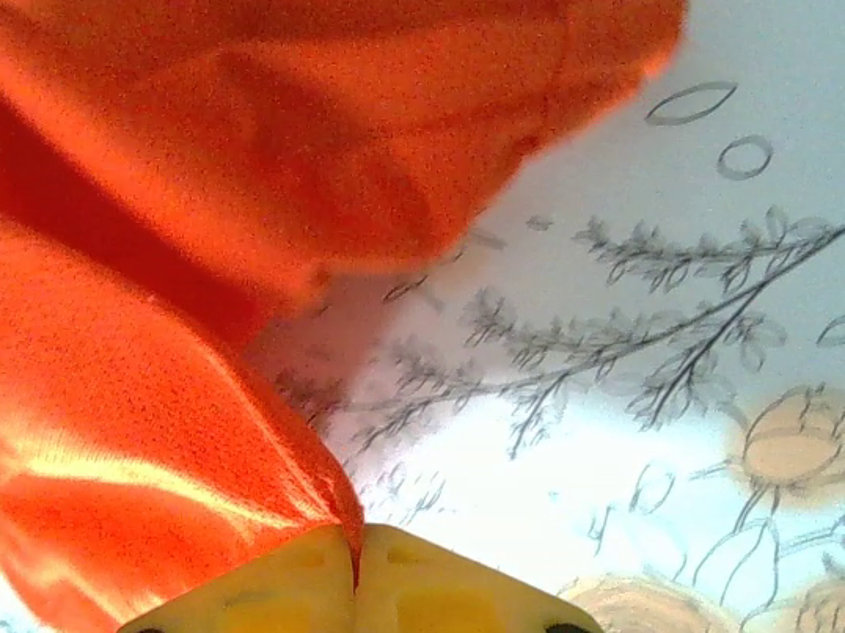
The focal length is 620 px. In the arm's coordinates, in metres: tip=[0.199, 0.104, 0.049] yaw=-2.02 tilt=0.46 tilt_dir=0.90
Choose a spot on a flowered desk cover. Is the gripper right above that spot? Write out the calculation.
Flowered desk cover: at (625, 420)
Spot straight below the gripper: (437, 436)
Gap right in the image ≈ 0.035 m
Gap up in the image ≈ 0.011 m
Image right, in the arm's axes = (cos(yaw), sin(yaw)) = (cos(-2.02), sin(-2.02)) = (-0.434, -0.901)
Image up, in the arm's axes = (-sin(yaw), cos(yaw)) = (0.901, -0.434)
Move = gap right × image right + gap up × image up = 0.035 × (-0.434, -0.901) + 0.011 × (0.901, -0.434) = (-0.005, -0.036) m
Target = tip + move = (0.199, 0.104) + (-0.005, -0.036) = (0.194, 0.068) m
Length of the move = √((-0.005)² + (-0.036)²) = 0.036 m
Lined up (within 0.02 m)? 0.036 ≥ 0.02, so no
